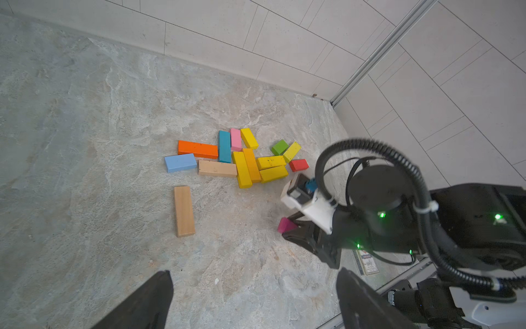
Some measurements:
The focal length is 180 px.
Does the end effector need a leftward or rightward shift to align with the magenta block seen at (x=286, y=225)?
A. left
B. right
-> B.
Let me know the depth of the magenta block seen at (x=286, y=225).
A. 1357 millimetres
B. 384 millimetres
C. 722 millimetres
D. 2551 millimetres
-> B.
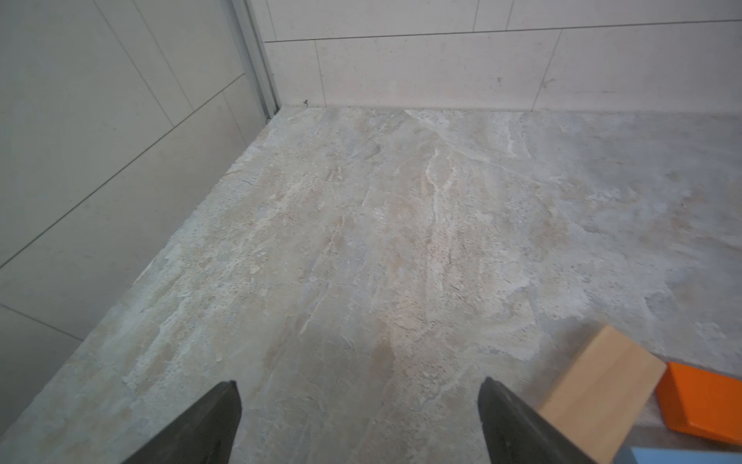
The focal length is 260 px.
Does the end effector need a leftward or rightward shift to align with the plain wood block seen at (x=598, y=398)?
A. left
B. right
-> B.
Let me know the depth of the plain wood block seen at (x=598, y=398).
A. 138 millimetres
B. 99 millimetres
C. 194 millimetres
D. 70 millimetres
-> A.
